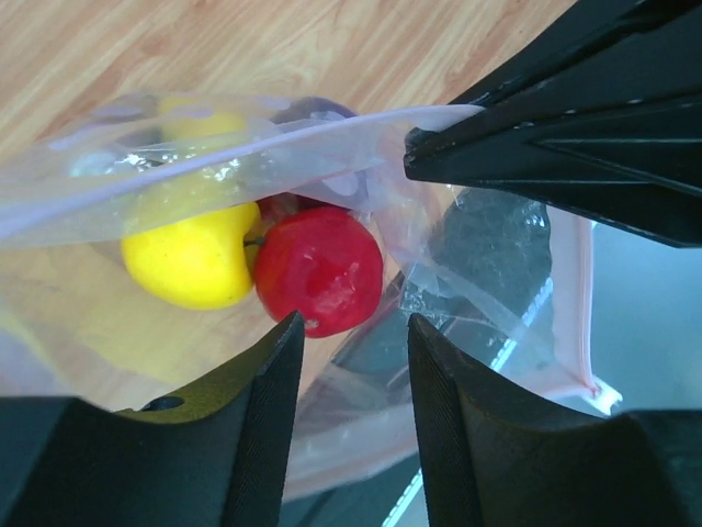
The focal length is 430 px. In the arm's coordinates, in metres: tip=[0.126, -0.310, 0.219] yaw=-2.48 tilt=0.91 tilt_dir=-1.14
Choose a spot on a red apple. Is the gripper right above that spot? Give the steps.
Red apple: pixel (318, 268)
Where the gripper would land: (311, 306)
Offset right in the image ≈ 0.004 m
Offset up in the image ≈ 0.021 m
Image right, in the arm's axes = (cos(yaw), sin(yaw)) = (cos(-2.48), sin(-2.48)) = (-0.789, -0.614)
Image up, in the arm's axes = (-sin(yaw), cos(yaw)) = (0.614, -0.789)
Move = offset right * image right + offset up * image up = 0.004 * (-0.789, -0.614) + 0.021 * (0.614, -0.789) = (0.010, -0.019) m
New position = tip + move = (0.126, -0.310) + (0.010, -0.019) = (0.136, -0.329) m
Distance to move = sqrt(0.010^2 + (-0.019)^2) = 0.021 m
Lined up (within 0.02 m)? 0.021 >= 0.02, so no
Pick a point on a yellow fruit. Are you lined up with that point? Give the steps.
Yellow fruit: pixel (189, 262)
Where the gripper would land: (311, 306)
Offset right in the image ≈ -0.064 m
Offset up in the image ≈ 0.024 m
Image right, in the arm's axes = (cos(yaw), sin(yaw)) = (cos(-2.48), sin(-2.48)) = (-0.789, -0.614)
Image up, in the arm's axes = (-sin(yaw), cos(yaw)) = (0.614, -0.789)
Move = offset right * image right + offset up * image up = -0.064 * (-0.789, -0.614) + 0.024 * (0.614, -0.789) = (0.065, 0.020) m
New position = tip + move = (0.126, -0.310) + (0.065, 0.020) = (0.191, -0.290) m
Distance to move = sqrt(0.065^2 + 0.020^2) = 0.068 m
Lined up (within 0.02 m)? 0.068 >= 0.02, so no
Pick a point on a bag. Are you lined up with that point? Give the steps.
Bag: pixel (83, 332)
Where the gripper would land: (311, 306)
Offset right in the image ≈ -0.146 m
Offset up in the image ≈ -0.025 m
Image right, in the arm's axes = (cos(yaw), sin(yaw)) = (cos(-2.48), sin(-2.48)) = (-0.789, -0.614)
Image up, in the arm's axes = (-sin(yaw), cos(yaw)) = (0.614, -0.789)
Move = offset right * image right + offset up * image up = -0.146 * (-0.789, -0.614) + (-0.025) * (0.614, -0.789) = (0.100, 0.109) m
New position = tip + move = (0.126, -0.310) + (0.100, 0.109) = (0.226, -0.201) m
Distance to move = sqrt(0.100^2 + 0.109^2) = 0.148 m
Lined up (within 0.02 m)? 0.148 >= 0.02, so no
